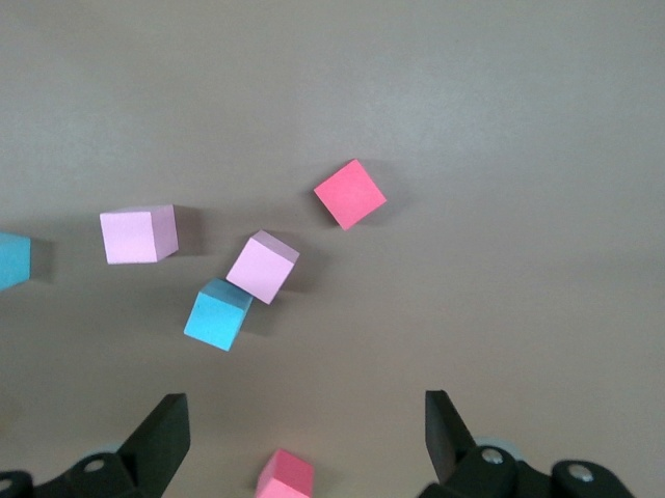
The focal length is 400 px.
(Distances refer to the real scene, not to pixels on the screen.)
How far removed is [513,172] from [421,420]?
36.4 cm

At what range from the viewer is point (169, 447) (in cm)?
13.2

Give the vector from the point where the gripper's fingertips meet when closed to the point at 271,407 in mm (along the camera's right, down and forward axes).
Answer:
(-80, 166, 412)

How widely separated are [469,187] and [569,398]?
0.338 m

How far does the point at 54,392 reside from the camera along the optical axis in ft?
1.891

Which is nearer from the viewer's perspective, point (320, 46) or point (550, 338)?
point (320, 46)

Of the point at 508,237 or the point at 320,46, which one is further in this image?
the point at 508,237

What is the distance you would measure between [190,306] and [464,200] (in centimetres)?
38.9

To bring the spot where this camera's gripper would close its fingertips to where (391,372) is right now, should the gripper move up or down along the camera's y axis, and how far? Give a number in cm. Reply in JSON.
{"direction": "down", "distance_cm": 11.1}

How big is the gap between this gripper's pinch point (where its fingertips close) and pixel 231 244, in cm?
39.1

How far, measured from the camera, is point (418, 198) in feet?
1.668

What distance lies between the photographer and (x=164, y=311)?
0.549 m

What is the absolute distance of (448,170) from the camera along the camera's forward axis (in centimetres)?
50.0

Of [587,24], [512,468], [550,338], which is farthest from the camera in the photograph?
[550,338]

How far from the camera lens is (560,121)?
0.485 meters

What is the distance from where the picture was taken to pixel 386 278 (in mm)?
532

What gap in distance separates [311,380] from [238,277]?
19.5 centimetres

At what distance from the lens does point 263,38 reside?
47.2 centimetres

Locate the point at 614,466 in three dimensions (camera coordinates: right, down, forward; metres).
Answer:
(0.411, 0.318, 0.586)

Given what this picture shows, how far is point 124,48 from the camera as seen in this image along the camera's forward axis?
1.565 ft

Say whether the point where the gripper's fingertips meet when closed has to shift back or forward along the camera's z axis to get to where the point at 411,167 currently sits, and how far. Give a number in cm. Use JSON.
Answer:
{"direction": "forward", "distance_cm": 33.7}

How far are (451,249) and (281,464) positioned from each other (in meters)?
0.384

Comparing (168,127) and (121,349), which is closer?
(168,127)

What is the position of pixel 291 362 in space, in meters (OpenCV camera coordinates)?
(-0.061, 0.156, 0.561)

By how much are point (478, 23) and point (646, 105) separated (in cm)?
22.7

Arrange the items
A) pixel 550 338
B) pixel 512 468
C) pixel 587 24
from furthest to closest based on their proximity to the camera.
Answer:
pixel 550 338 > pixel 587 24 > pixel 512 468

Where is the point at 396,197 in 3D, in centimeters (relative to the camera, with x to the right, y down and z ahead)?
(7.8, -6.7, 50.9)
